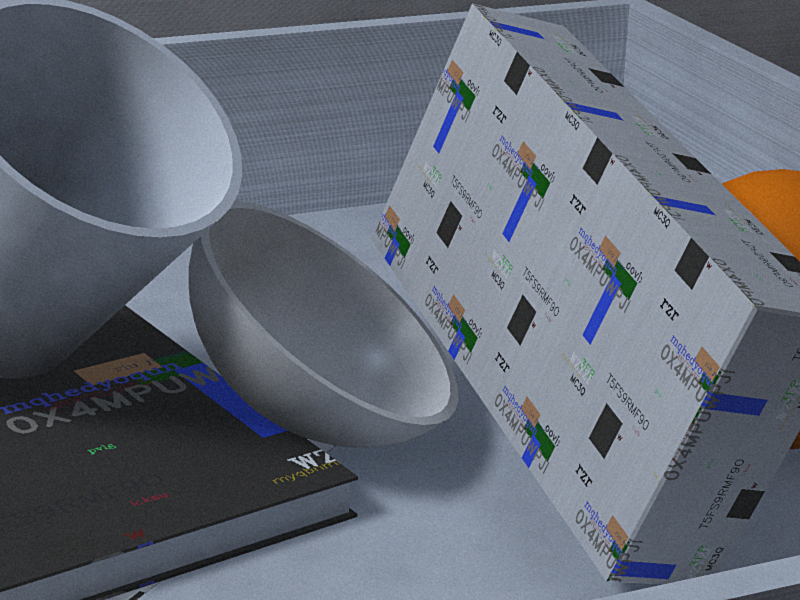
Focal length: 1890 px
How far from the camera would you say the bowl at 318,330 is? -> ~58.3 cm
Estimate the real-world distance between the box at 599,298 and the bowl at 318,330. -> ~11.9 cm
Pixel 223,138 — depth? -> ~53.5 cm
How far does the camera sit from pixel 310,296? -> ~58.5 cm
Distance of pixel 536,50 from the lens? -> ~54.9 cm
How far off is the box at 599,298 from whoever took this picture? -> ~49.2 cm
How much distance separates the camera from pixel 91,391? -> ~55.9 cm
